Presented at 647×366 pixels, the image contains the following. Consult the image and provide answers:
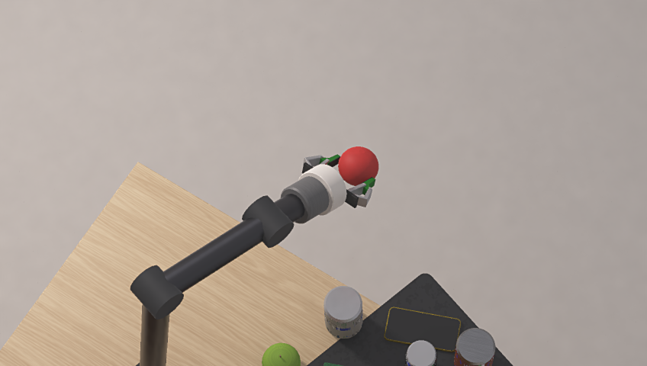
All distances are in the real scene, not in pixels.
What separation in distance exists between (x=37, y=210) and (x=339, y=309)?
1.263m

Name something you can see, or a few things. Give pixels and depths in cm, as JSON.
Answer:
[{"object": "phone", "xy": [422, 329], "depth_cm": 357.8}]

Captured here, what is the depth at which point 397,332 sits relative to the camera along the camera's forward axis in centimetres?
357.7

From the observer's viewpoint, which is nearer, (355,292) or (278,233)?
(278,233)

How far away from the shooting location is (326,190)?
3.217m

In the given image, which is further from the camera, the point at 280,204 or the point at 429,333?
the point at 429,333

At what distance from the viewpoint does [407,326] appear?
3.581m

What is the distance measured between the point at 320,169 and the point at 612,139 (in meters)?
1.490

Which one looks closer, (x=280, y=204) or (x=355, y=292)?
(x=280, y=204)

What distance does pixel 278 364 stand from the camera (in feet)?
11.471

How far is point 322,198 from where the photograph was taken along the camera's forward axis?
126.31 inches

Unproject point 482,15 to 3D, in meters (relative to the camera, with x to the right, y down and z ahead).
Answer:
(0.406, -0.427, 4.678)

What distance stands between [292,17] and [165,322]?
1.701 metres

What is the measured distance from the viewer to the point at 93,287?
3.636 meters

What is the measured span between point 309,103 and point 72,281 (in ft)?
3.712

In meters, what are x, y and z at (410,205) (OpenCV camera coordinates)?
(0.212, 0.055, 4.484)

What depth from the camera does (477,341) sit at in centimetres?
346.0

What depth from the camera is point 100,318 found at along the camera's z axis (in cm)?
361.2
